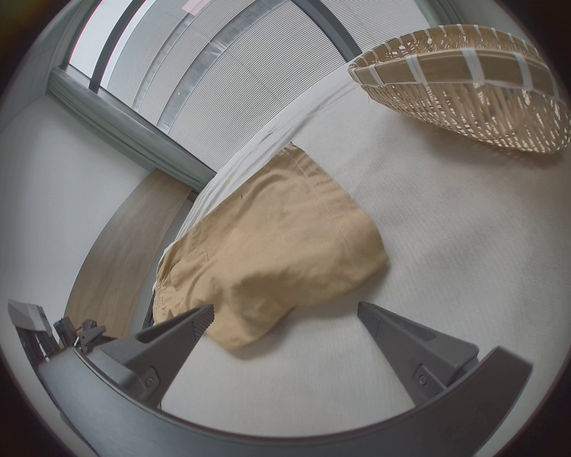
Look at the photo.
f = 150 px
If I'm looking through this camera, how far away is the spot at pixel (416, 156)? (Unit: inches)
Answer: 3.7 in
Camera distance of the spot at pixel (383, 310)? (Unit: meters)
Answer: 0.062 m
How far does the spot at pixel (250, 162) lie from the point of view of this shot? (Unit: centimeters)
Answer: 45.8 cm
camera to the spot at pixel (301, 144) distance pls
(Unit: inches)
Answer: 10.6 in
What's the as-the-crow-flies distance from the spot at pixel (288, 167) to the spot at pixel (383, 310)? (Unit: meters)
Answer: 0.213 m
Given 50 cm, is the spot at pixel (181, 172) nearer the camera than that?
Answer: No
